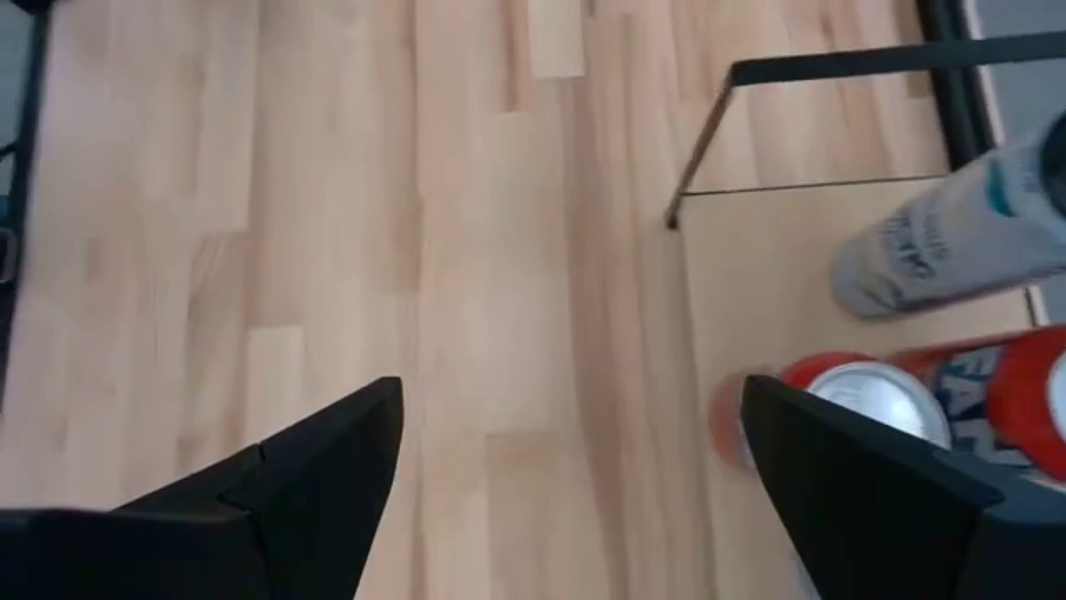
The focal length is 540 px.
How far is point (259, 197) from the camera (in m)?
0.43
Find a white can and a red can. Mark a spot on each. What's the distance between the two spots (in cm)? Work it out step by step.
White can: at (971, 240), depth ≈ 21.1 cm
Red can: at (993, 377), depth ≈ 21.7 cm
Offset in the image plane ≈ 5.6 cm
Depth offset = 21.7 − 21.1 = 0.6 cm
Straight-line distance = √(offset in the image plane² + depth offset²) = √(5.6² + 0.6²) = 5.6 cm
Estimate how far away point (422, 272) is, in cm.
40.4
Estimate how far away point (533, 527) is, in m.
0.36
